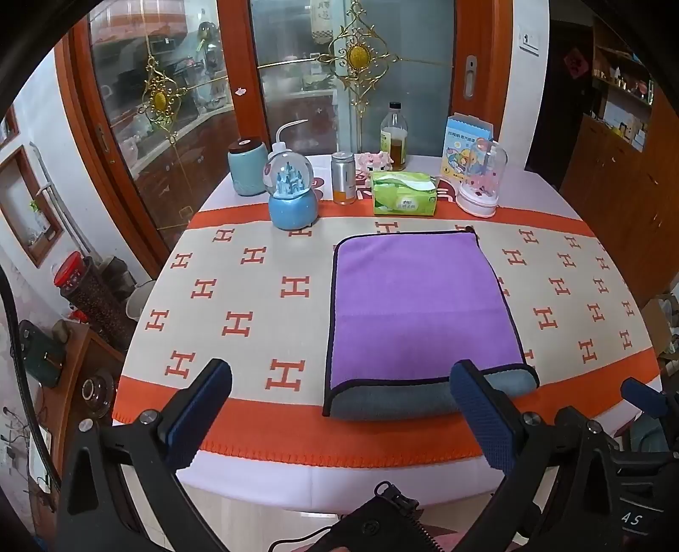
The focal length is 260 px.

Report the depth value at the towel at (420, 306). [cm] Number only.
38.9
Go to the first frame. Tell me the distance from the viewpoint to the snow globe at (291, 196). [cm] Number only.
47.6
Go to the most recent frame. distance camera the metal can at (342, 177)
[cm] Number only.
53.2
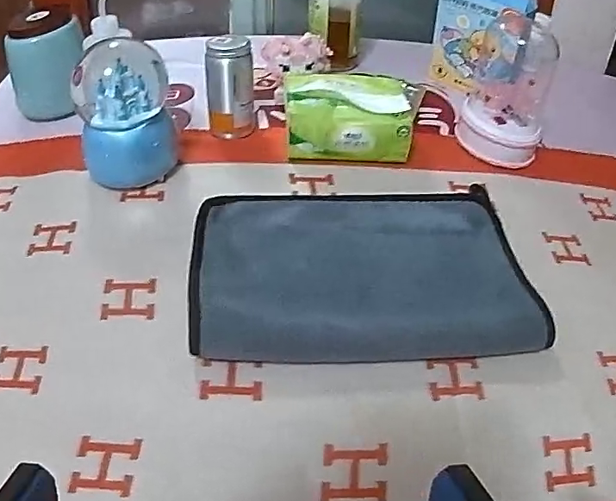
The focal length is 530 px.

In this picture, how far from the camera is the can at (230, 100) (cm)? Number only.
58.0
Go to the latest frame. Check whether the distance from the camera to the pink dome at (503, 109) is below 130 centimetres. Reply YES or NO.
YES
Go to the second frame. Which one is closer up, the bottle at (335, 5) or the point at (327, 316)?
point at (327, 316)
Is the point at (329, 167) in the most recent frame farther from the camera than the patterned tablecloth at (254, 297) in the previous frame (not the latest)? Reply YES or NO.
YES
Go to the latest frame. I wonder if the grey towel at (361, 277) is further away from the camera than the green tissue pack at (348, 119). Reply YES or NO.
NO
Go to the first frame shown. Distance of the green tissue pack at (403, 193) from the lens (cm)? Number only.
50.1
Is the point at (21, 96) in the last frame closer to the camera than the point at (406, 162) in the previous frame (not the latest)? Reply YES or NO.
YES
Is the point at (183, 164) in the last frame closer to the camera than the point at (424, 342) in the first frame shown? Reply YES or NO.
NO
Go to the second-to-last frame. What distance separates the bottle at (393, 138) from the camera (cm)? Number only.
61.0
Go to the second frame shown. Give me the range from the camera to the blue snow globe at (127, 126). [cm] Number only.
49.4
